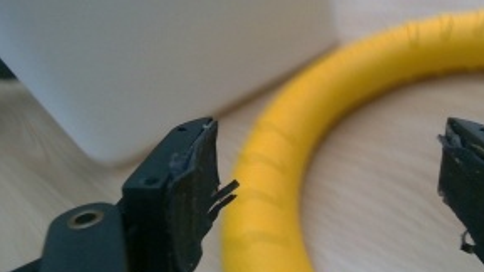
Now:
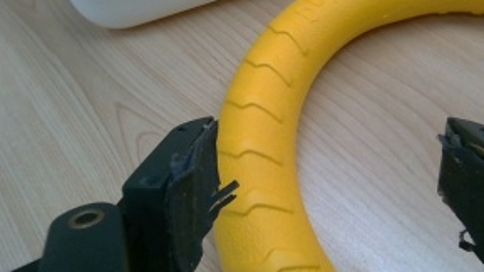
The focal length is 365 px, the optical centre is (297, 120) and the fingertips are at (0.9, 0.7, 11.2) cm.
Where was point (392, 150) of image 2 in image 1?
[397, 210]
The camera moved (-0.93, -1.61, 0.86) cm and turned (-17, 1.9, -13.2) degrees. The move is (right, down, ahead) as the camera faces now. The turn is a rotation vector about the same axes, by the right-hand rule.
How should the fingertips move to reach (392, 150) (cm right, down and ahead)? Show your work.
Match in image 1: (397, 210)
Lens distortion: small
With the camera's turn undone = (397, 210) rotated by (17, -1.9, 13.2) degrees = (371, 119)
Parallax in y = 119 - 150 = -31 px
Pixels from centre = 119 - 120 = -1 px
Depth = (focal length × move down - pixels from centre × move ahead) / parallax = (365 × (-1.61) - (-1) × 0.86) / (-31) = (-587.65 - (-0.86)) / (-31) = -586.79 / (-31) = 18.9 cm
Right of the camera = (x - centre x) × depth / focal length = (392 - 297) × 18.9 / 365 = 4.9 cm
Down from the camera = (y - centre y) × depth / focal length = (150 - 120) × 18.9 / 365 = 1.6 cm
Offset = (right, down, depth) - fingertips = (4.9, 1.6, 18.9) - (0.9, 0.7, 11.2) = (4.0, 0.9, 7.7) cm
Is that point where the fingertips would close? no
